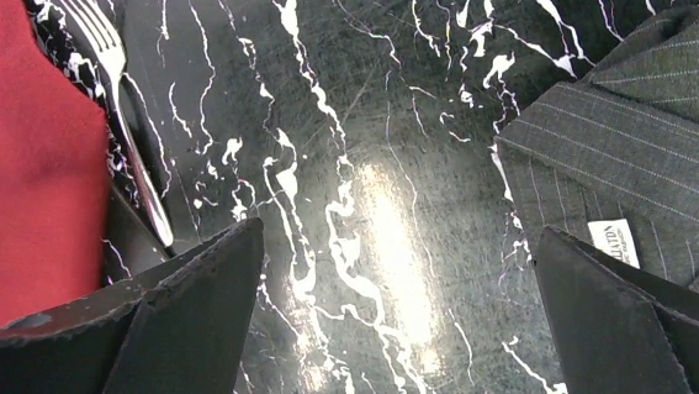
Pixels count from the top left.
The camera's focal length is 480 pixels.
How far is the fingertip position from the dark striped shirt at (x=672, y=130) (mm)? Leave out the unit.
133
Is the gripper going to be short of the fork at (x=117, y=74) even after moving 260 millimetres in the direction it points? Yes or no?
no
distance left right from fingers to the fork at (x=117, y=74) (mm)?
left 207
